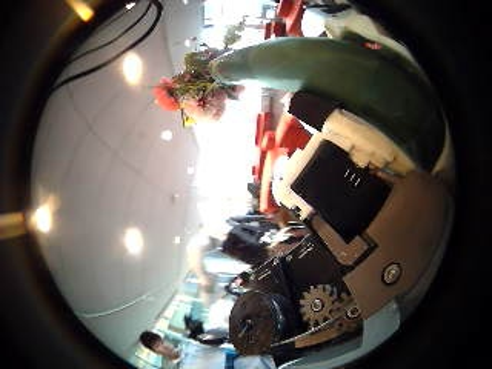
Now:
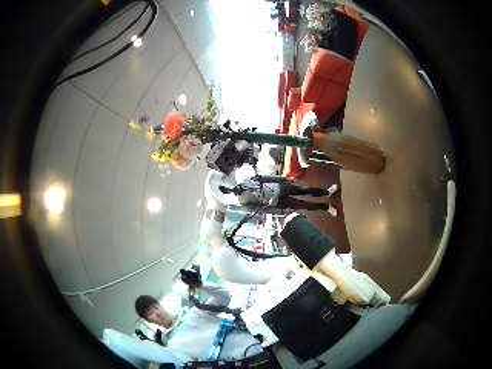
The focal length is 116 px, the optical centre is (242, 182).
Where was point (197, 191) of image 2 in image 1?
[175, 228]
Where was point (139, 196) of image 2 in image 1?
[119, 232]
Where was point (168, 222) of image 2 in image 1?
[147, 260]
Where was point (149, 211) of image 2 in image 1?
[129, 248]
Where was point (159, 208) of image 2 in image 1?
[138, 245]
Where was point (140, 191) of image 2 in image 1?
[121, 227]
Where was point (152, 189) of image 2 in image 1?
[132, 226]
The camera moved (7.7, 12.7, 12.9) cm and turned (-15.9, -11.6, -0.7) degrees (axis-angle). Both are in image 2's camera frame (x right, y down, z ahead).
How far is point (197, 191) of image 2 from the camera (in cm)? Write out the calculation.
Match in image 1: (175, 228)
Lens distortion: too large to triangulate
Estimated depth ≈ 324.3 cm
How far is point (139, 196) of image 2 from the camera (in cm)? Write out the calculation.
Match in image 1: (119, 232)
Lens distortion: too large to triangulate
Estimated depth ≈ 140.5 cm
